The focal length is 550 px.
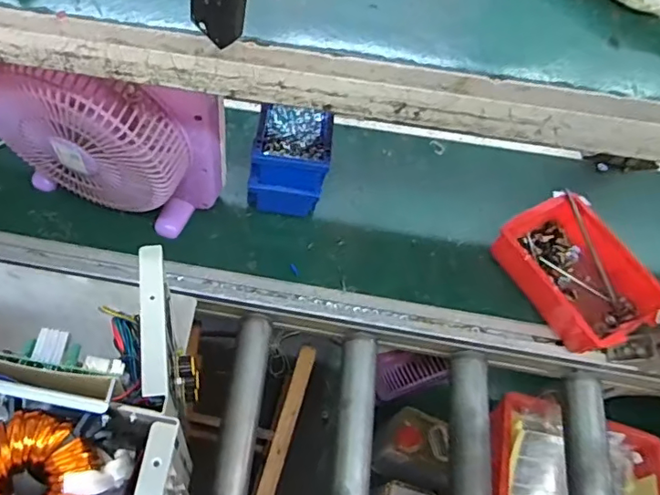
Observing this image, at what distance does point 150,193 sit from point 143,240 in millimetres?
132

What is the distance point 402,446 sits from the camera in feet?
3.774

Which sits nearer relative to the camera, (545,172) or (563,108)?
(563,108)

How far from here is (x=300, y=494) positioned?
105.6 cm

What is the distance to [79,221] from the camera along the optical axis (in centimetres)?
75.8

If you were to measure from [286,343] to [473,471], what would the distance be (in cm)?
78.8

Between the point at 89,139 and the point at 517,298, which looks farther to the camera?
the point at 517,298

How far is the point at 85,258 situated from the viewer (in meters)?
0.740

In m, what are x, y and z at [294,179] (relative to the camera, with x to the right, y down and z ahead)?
(-0.055, -0.091, 0.751)

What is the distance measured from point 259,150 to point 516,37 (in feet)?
1.111

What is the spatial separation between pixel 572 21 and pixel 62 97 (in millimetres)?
465

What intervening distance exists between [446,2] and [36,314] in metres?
0.623

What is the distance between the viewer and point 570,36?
0.488 m

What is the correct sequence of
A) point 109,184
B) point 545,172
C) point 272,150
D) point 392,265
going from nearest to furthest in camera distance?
point 109,184
point 272,150
point 392,265
point 545,172

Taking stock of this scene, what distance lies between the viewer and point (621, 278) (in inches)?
32.83

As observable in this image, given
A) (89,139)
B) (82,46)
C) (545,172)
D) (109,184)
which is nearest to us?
(82,46)

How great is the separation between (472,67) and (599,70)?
0.095m

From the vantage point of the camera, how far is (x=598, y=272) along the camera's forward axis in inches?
33.09

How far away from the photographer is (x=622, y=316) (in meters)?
0.832

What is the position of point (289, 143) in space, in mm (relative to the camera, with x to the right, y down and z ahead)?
(-62, -140, 755)

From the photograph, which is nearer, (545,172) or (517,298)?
(517,298)

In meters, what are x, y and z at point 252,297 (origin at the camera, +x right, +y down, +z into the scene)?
(-0.114, 0.072, 0.765)

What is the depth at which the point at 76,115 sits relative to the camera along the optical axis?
1.793 ft
